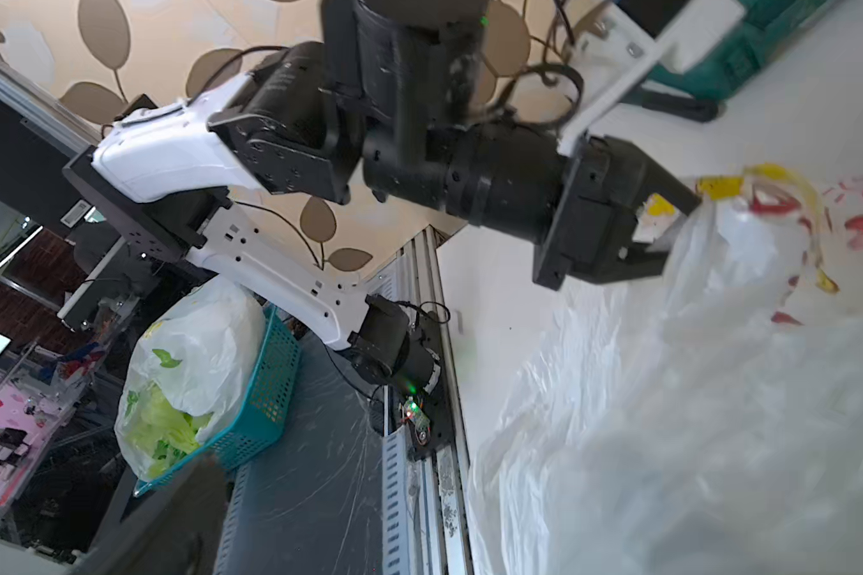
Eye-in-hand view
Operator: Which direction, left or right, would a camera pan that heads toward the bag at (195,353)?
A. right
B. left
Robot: B
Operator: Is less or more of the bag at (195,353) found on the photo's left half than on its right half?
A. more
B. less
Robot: A
